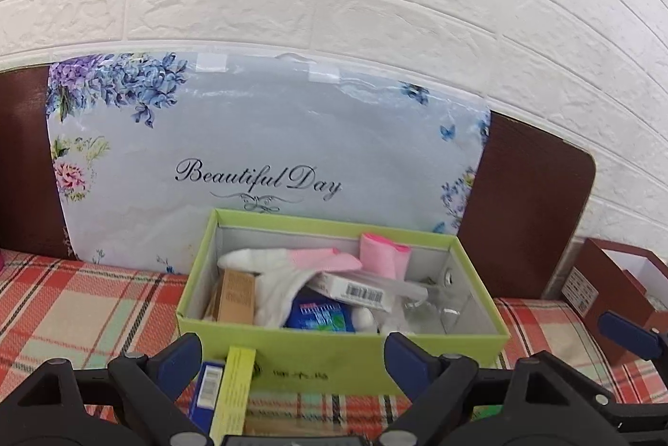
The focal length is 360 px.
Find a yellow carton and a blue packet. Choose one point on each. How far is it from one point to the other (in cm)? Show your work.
Yellow carton: pixel (234, 391), depth ≈ 22.9 cm
Blue packet: pixel (321, 316), depth ≈ 30.2 cm
Offset in the image plane ≈ 7.7 cm
Depth offset = 30.2 − 22.9 = 7.3 cm
Distance = √(offset in the image plane² + depth offset²) = √(7.7² + 7.3²) = 10.6 cm
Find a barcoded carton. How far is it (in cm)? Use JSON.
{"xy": [357, 292], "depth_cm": 30.5}
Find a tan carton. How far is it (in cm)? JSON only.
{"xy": [238, 295], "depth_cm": 31.4}
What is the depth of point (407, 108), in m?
0.324
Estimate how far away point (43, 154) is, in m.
0.335
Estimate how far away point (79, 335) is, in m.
0.315
